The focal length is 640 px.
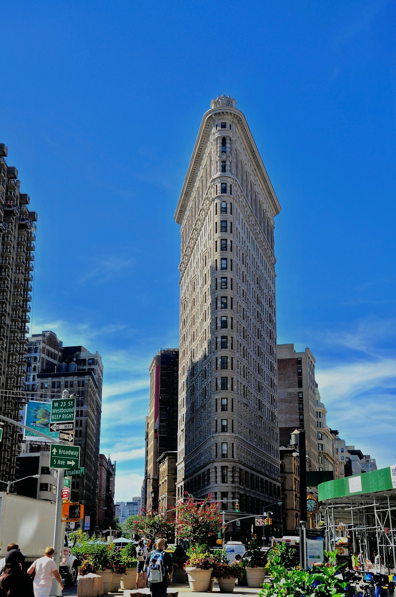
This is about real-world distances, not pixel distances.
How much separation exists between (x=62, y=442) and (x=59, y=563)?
17.7 feet

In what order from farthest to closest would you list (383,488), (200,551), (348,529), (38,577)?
(348,529) > (383,488) > (200,551) > (38,577)

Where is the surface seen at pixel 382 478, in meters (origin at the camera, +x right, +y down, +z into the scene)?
(9.49, 9.22, 33.06)

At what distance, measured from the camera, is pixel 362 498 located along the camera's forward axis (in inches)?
1656

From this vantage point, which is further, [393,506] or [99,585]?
[393,506]

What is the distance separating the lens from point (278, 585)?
33.4 feet

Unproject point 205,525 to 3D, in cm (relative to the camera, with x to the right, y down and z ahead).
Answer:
(52, 1539, 4369)

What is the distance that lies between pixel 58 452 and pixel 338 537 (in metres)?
32.6

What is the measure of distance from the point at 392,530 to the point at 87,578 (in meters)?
18.4

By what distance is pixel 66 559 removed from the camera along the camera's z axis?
34875 millimetres

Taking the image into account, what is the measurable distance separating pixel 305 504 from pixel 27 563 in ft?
48.5

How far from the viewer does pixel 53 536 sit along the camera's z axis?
29.1 m

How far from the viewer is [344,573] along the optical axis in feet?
65.3

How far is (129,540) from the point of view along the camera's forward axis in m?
59.2

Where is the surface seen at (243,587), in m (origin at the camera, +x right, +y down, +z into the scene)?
(2.06, 13.13, 29.25)

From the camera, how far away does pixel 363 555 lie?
1943 inches

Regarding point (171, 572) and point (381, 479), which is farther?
point (381, 479)

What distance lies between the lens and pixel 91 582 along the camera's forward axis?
2344cm

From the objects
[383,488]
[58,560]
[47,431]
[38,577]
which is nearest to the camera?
[38,577]

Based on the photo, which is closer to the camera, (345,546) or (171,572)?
(171,572)

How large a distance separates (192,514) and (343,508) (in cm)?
1360

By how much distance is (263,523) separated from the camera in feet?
249

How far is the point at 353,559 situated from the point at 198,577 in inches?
481
